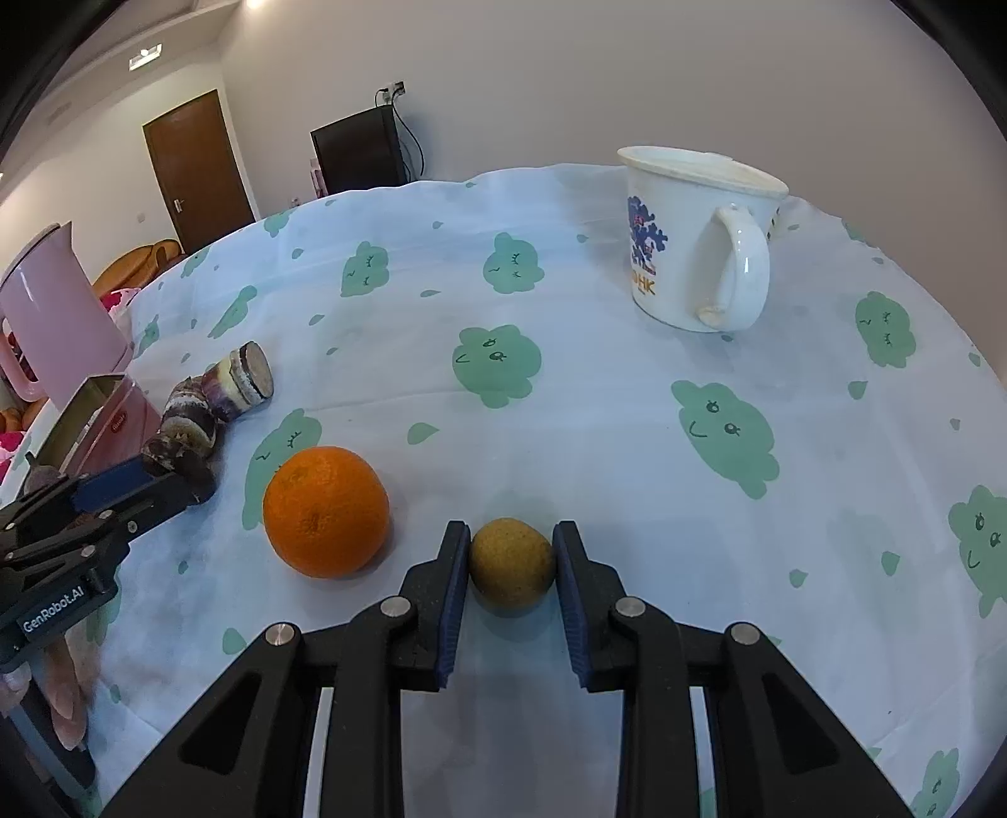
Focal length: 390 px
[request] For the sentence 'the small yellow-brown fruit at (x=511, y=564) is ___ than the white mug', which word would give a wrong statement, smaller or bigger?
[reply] bigger
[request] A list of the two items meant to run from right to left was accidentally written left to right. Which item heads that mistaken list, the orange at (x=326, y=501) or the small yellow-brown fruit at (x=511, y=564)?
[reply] the orange
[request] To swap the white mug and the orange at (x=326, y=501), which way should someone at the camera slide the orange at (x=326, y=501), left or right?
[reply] right
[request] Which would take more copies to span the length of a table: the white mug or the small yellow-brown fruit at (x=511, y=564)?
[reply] the small yellow-brown fruit
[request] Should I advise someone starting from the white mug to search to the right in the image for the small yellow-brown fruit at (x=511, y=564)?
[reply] no
